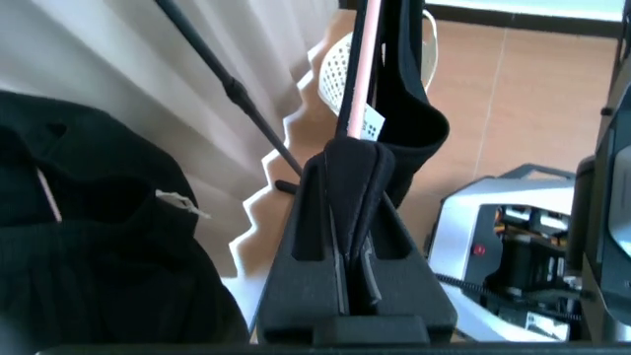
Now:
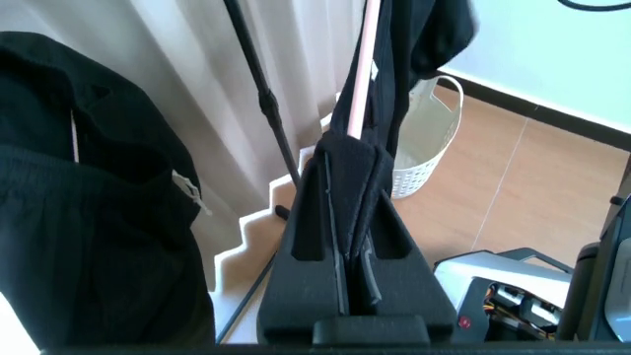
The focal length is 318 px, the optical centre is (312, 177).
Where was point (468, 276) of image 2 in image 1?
[475, 205]
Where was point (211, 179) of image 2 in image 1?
[202, 173]
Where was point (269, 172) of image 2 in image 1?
[258, 150]
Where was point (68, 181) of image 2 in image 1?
[48, 243]
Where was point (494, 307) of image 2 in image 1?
[505, 227]
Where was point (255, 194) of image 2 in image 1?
[251, 176]
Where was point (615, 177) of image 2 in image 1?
[606, 70]
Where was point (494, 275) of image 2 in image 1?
[500, 198]
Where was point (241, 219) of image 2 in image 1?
[244, 203]
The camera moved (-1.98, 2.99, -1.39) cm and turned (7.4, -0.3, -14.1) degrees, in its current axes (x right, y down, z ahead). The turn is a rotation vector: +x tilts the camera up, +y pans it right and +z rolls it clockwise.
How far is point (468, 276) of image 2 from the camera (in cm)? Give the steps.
Match in image 1: (475, 205)
Lens distortion: small
Corrected for the turn = (475, 205) rotated by (-7.4, 0.3, 14.1) degrees = (465, 288)
Parallax in y = 288 - 276 = 12 px
Pixels from centre = 288 - 177 = 111 px
Depth = (focal length · move down - pixels from centre · move ahead) / parallax = (318 · 2.99 - 111 · (-1.39)) / 12 = (950.82 - (-154.29)) / 12 = 1105.11 / 12 = 92.1 cm
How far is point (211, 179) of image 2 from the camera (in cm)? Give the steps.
Match in image 1: (202, 173)
Lens distortion: small
Corrected for the turn = (202, 173) rotated by (-7.4, 0.3, 14.1) degrees = (203, 187)
Parallax in x = 203 - 211 = -8 px, too small to triangulate
Estimated depth ≈ 96.3 cm
